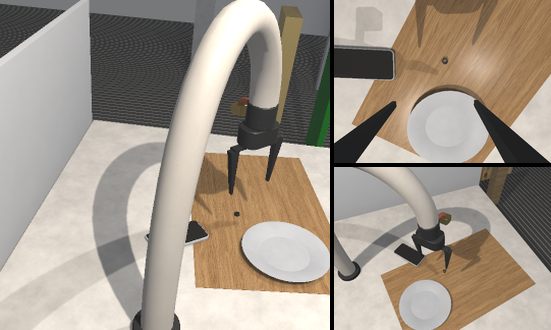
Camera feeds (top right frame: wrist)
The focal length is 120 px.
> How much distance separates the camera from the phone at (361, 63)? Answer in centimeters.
26.2cm
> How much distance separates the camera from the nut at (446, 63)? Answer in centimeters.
27.2cm
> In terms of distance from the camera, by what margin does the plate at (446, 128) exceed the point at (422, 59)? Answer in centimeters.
4.5cm
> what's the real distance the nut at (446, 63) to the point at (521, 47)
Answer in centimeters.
17.9cm
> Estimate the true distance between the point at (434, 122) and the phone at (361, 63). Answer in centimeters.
22.0cm
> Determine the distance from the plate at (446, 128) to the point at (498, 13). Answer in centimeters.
29.8cm
